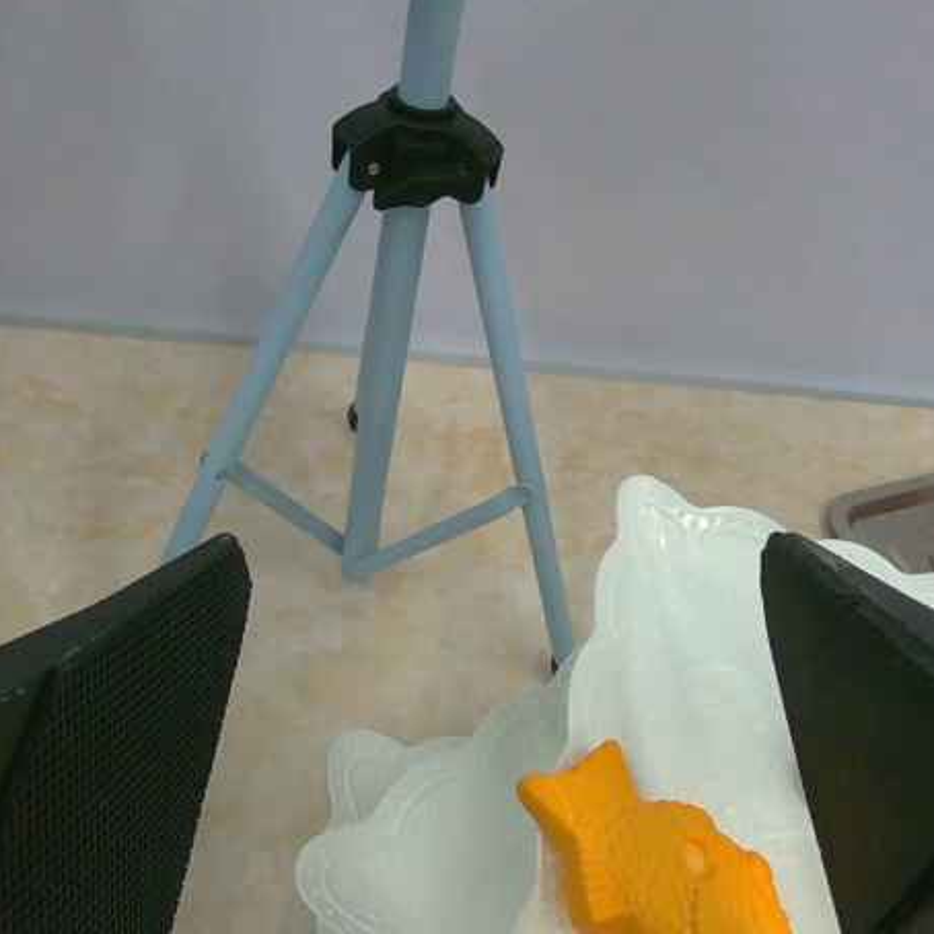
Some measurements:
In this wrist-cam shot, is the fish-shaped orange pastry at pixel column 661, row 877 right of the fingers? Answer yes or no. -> Yes
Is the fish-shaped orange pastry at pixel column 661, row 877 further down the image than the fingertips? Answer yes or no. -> Yes.
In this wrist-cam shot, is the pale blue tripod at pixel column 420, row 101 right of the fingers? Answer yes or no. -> No
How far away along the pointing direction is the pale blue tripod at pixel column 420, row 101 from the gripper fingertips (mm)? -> Around 223 mm forward.
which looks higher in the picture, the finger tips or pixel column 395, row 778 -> In the picture, the finger tips appear higher than pixel column 395, row 778.
